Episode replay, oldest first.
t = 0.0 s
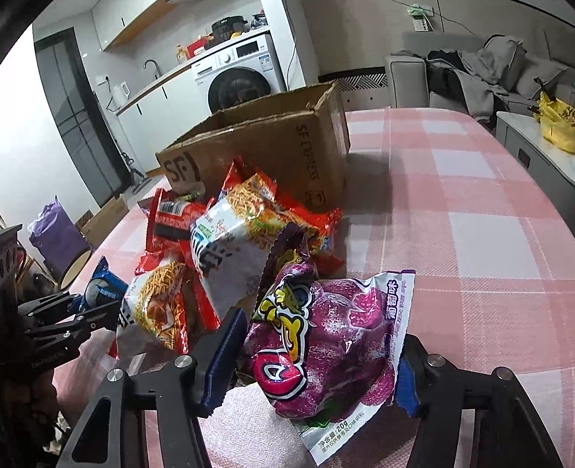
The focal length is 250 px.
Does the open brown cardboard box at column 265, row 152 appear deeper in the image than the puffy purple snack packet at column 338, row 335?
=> Yes
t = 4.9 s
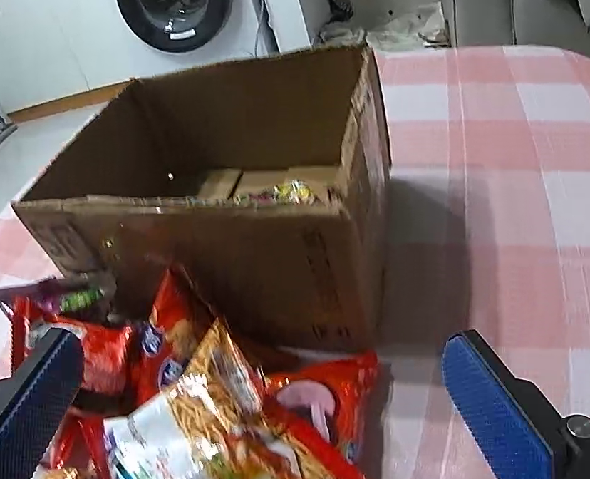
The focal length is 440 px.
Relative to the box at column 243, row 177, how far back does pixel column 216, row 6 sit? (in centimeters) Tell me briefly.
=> Pixel column 216, row 6 is farther by 122.8 cm.
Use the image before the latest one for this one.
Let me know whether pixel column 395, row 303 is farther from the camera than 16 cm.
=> No
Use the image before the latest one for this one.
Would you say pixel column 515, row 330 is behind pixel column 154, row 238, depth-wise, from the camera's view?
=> No
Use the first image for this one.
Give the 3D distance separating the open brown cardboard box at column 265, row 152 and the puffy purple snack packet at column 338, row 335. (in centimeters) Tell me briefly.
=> About 21.2 cm apart.
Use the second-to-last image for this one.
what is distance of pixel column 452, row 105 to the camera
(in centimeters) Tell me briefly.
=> Close to 109.7 cm.
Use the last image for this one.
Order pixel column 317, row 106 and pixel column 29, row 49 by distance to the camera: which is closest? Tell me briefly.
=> Pixel column 317, row 106 is nearer.
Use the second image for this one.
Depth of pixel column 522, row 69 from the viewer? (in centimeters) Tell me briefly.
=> Approximately 48.4 cm.
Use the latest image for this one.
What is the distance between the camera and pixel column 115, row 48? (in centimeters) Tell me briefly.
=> Maybe 214.2 cm.
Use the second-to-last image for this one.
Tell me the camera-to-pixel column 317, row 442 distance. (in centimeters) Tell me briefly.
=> Somewhere near 7.7 cm.
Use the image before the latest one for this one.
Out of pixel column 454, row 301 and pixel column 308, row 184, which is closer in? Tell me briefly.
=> Should be pixel column 454, row 301.
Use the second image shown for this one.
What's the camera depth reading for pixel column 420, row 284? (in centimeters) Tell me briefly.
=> The camera is 29.7 cm from pixel column 420, row 284.
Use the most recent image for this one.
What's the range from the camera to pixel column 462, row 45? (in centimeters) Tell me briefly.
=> About 127.0 cm.
